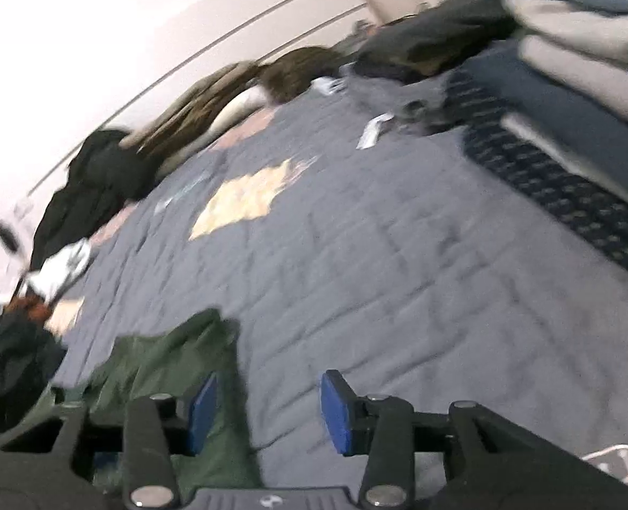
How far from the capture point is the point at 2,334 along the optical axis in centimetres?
55.8

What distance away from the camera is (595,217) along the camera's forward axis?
0.226m

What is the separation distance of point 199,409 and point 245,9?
1662 millimetres

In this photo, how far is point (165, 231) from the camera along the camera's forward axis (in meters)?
0.800

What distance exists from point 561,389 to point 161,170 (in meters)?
1.294

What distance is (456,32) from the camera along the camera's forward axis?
0.460m

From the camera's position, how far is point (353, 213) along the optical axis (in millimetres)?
453

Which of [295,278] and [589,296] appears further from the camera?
[295,278]

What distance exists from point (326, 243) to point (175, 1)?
1477mm

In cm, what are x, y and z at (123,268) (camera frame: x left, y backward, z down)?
(39.9, -77.6, 2.4)

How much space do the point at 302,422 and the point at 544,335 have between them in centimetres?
17.5

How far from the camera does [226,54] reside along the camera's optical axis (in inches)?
56.57

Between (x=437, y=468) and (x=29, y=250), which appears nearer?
(x=437, y=468)

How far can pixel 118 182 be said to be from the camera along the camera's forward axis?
1.189m

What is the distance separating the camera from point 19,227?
1623mm

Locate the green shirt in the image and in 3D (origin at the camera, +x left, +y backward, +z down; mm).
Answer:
(172, 375), at (130, -342, 111)

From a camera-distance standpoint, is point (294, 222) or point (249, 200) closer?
point (294, 222)

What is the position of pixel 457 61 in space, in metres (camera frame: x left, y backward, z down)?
(-0.203, -0.485, -0.268)
